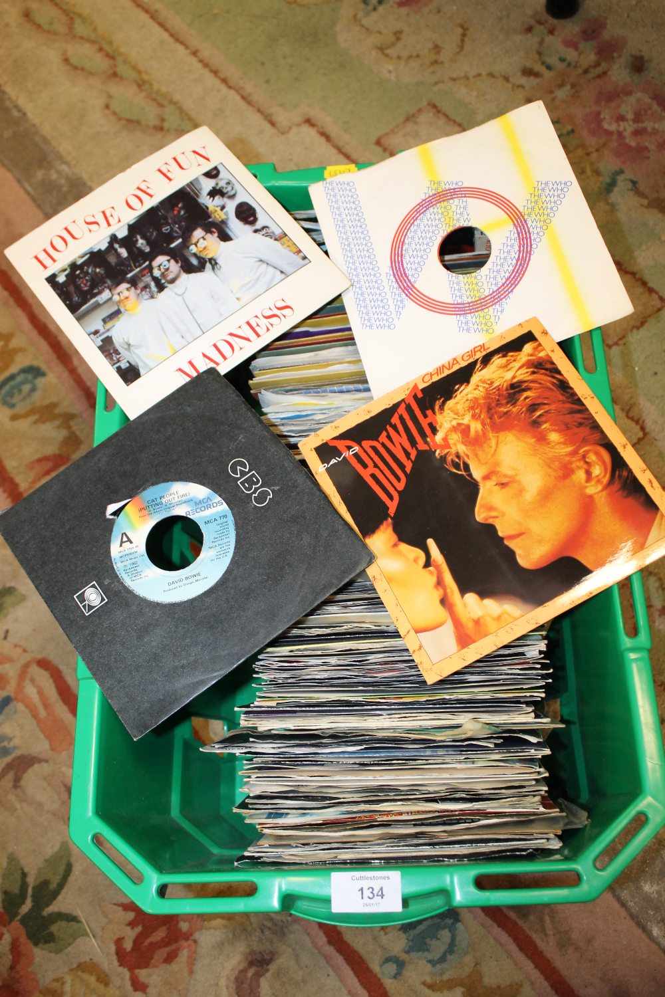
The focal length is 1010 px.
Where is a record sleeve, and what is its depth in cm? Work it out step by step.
Pixel: (441, 232)
Edge pixels: (349, 274), (591, 215)
Span in pixels = √((591 − 349)² + (274 − 215)²) = 249 px
Real span ≈ 18.7 cm
Distance = focal length × real span ÷ span in pixels = 1010 × 18.7 ÷ 249 = 75.9 cm
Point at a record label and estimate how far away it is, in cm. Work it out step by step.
Pixel: (151, 518)
Edge pixels: (120, 578), (225, 504)
Span in pixels = √((225 − 120)² + (578 − 504)²) = 128 px
Real span ≈ 8.9 cm
Distance = focal length × real span ÷ span in pixels = 1010 × 8.9 ÷ 128 = 70.2 cm
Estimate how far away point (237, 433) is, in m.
0.706
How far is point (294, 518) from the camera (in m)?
0.684
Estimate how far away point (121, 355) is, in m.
0.747
